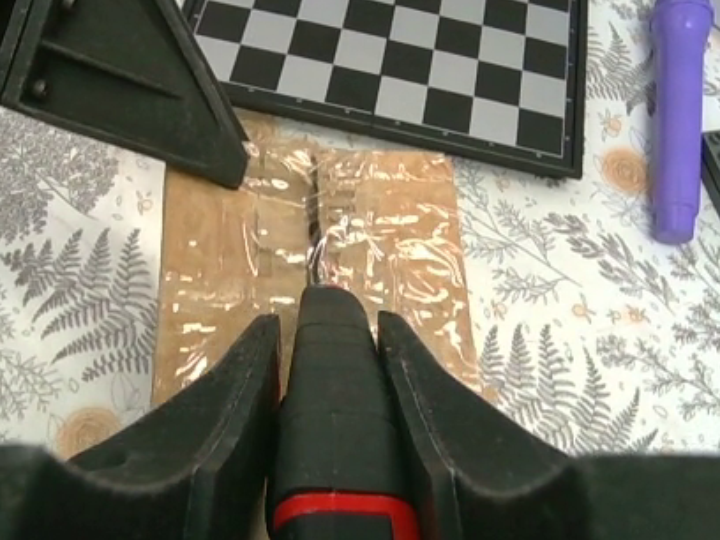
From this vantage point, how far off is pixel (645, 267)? 50.8 cm
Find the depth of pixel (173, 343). 21.9 cm
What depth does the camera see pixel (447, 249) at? 24.4 cm
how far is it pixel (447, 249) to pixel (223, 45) 33.2 cm
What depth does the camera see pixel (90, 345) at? 43.0 cm
